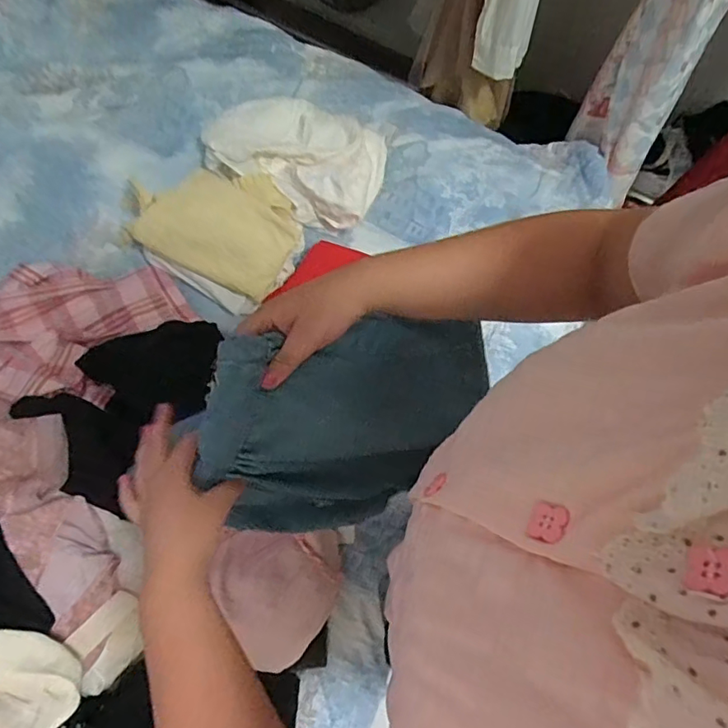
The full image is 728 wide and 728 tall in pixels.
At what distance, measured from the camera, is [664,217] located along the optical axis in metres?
0.310

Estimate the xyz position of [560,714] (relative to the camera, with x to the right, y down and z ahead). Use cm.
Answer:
(6.2, 11.0, 16.7)

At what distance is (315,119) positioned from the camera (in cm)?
92.5

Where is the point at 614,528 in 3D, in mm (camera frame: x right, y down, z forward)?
(91, 59, 192)

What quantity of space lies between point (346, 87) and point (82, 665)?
3.378 feet

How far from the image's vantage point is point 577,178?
101.7 cm

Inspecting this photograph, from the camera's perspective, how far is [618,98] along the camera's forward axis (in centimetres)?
93.0

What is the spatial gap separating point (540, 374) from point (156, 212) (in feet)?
2.542

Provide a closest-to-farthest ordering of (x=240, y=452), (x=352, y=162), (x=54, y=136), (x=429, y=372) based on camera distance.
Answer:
1. (x=240, y=452)
2. (x=429, y=372)
3. (x=352, y=162)
4. (x=54, y=136)

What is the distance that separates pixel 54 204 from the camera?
0.959m

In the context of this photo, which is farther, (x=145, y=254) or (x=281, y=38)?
(x=281, y=38)

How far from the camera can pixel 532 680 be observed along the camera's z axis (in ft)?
0.589

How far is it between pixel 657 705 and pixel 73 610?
0.695 m

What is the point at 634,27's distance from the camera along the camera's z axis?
857 millimetres

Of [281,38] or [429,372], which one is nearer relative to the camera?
[429,372]

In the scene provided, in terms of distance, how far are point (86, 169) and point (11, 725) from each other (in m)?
0.861

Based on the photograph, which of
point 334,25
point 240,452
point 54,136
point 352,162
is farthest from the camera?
point 334,25

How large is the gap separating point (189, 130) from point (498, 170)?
1.932 ft

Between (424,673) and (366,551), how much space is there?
602 millimetres

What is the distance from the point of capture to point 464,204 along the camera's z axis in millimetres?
981

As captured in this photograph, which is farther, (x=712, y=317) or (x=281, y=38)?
(x=281, y=38)

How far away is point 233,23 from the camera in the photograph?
1.050m

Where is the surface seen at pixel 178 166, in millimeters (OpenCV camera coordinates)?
(-352, -374, 1006)
